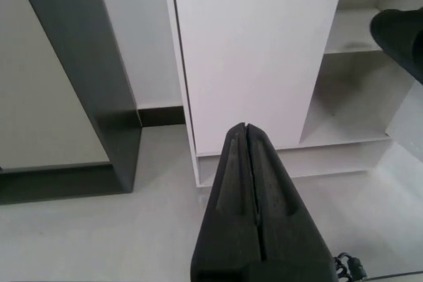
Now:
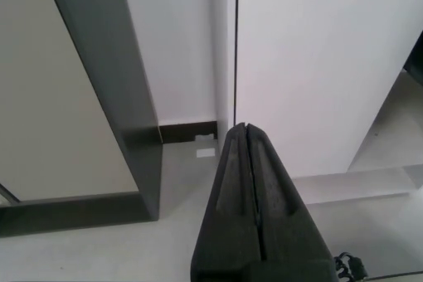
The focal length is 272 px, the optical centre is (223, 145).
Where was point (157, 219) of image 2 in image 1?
[131, 191]
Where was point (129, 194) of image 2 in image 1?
[99, 164]
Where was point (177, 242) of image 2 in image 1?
[148, 212]
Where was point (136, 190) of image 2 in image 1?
[105, 161]
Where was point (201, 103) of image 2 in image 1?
[176, 88]
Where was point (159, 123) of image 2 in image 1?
[138, 106]
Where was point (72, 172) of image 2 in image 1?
[48, 142]
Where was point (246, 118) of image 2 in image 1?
[199, 91]
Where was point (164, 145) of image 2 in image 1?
[144, 128]
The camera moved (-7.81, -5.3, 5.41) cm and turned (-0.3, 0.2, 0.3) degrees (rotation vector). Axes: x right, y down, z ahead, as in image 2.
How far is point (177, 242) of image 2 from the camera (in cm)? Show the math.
In image 1: (148, 212)
Lens distortion: small
Corrected for the turn = (148, 212) rotated by (0.3, -0.2, -0.3) degrees = (147, 211)
Disparity in y = 211 - 242 = -31 px
Pixels from centre = 211 - 145 = 66 px
Depth = (focal length * move down - pixels from centre * move ahead) / disparity = (272 * (-5.3) - 66 * 5.41) / (-31) = (-1441.6 - 357.06) / (-31) = -1798.66 / (-31) = 58.0 cm
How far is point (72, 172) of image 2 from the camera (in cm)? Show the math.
In image 1: (48, 142)
Lens distortion: small
Corrected for the turn = (48, 142) rotated by (0.3, -0.2, -0.3) degrees = (47, 141)
Disparity in y = 141 - 172 = -31 px
Pixels from centre = 141 - 145 = -4 px
Depth = (focal length * move down - pixels from centre * move ahead) / disparity = (272 * (-5.3) - (-4) * 5.41) / (-31) = (-1441.6 - (-21.64)) / (-31) = -1419.96 / (-31) = 45.8 cm
